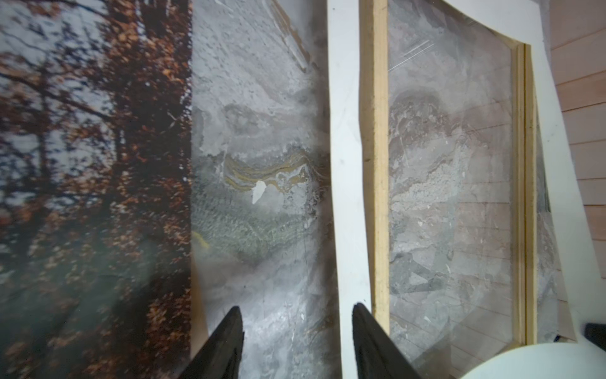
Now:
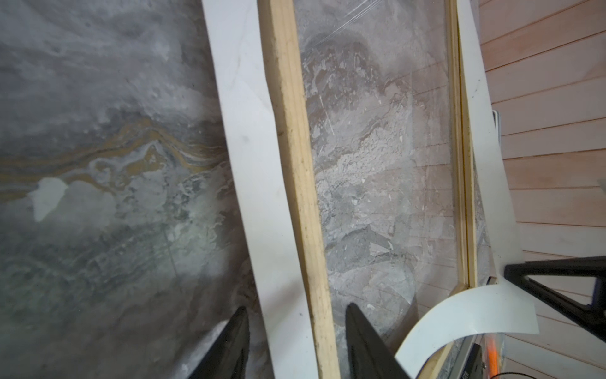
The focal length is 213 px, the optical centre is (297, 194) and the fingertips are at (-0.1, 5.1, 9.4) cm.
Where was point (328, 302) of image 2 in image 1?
[387, 298]
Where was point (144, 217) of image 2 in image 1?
[294, 210]
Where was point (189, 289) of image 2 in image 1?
[310, 262]
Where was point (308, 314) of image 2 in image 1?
[371, 302]
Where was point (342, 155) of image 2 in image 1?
[413, 184]
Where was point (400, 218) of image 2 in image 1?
[458, 245]
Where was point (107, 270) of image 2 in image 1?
[275, 238]
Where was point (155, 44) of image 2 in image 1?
[311, 106]
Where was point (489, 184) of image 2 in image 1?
[565, 230]
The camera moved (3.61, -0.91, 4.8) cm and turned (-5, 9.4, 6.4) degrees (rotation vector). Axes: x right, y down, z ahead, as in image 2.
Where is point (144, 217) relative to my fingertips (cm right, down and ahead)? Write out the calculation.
Same point in image 1: (294, 210)
Lens distortion: small
With the camera's turn undone = (294, 210) rotated by (5, -9.4, -6.4) degrees = (260, 194)
Disparity in x = 260 - 144 = 116 px
Pixels from centre = 260 - 297 = -37 px
Depth = (focal length * move right - pixels from centre * move ahead) / disparity = (213 * 3.61 - (-37) * 4.8) / 116 = (768.93 - (-177.6)) / 116 = 946.53 / 116 = 8.2 cm
Right of the camera = (x - centre x) * depth / focal length = (144 - 297) * 8.2 / 213 = -5.9 cm
Down from the camera = (y - centre y) * depth / focal length = (217 - 194) * 8.2 / 213 = 0.9 cm
From the fingertips = (right, down, depth) - fingertips = (-5.9, 0.9, 8.2) - (-0.1, 5.1, 9.4) = (-5.8, -4.2, -1.2) cm
Between the fingers? no
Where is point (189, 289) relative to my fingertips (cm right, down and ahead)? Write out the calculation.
Same point in image 1: (310, 262)
Lens distortion: small
With the camera's turn undone = (310, 262) rotated by (5, -9.4, -6.4) degrees = (281, 242)
Disparity in x = 281 - 189 = 92 px
Pixels from centre = 281 - 297 = -16 px
Depth = (focal length * move right - pixels from centre * move ahead) / disparity = (213 * 3.61 - (-16) * 4.8) / 92 = (768.93 - (-76.8)) / 92 = 845.73 / 92 = 9.2 cm
Right of the camera ≈ -4.7 cm
Down from the camera ≈ 3.8 cm
From the fingertips = (right, down, depth) - fingertips = (-4.7, 3.8, 9.2) - (-0.1, 5.1, 9.4) = (-4.6, -1.3, -0.2) cm
Between the fingers? maybe
